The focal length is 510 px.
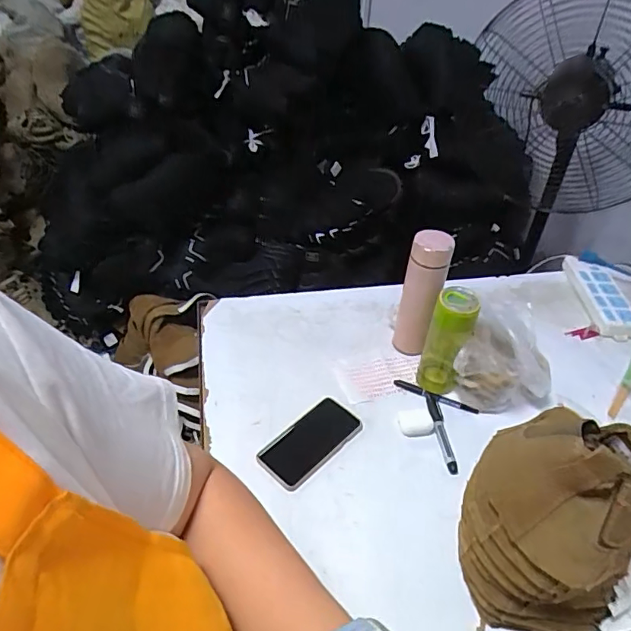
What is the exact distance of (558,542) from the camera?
478 mm

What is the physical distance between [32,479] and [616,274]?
1321 mm

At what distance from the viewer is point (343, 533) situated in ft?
2.261

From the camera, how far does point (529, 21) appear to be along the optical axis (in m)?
1.178

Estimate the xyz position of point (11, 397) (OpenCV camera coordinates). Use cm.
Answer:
(-12.2, 3.3, 20.0)

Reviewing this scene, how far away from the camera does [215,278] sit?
1744 millimetres

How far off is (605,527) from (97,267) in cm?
177.0

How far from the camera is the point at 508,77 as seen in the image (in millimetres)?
1307

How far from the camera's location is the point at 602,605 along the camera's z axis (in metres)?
0.576

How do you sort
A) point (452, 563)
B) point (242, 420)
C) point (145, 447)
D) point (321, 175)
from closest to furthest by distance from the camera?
1. point (145, 447)
2. point (452, 563)
3. point (242, 420)
4. point (321, 175)

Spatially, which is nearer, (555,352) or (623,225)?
(555,352)

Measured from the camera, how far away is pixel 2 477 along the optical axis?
0.185m

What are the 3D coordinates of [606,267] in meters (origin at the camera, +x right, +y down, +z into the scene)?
(0.683, -0.113, 1.215)

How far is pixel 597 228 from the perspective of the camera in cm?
150.3

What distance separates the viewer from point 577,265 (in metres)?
1.191

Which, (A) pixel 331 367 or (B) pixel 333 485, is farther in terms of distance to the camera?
(A) pixel 331 367

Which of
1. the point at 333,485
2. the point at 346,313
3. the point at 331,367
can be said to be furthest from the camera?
the point at 346,313

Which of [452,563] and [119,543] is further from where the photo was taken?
[452,563]

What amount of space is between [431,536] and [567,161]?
3.782 ft

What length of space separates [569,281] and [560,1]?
2.011ft

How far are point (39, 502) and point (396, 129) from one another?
202.7cm

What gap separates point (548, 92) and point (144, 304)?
1323mm

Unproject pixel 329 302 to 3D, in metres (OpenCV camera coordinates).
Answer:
(0.028, -0.027, 1.065)
